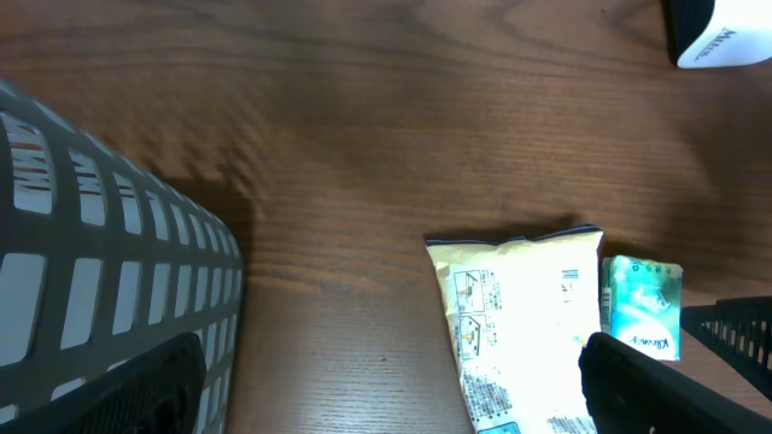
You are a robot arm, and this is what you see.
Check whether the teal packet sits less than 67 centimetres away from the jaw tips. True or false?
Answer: true
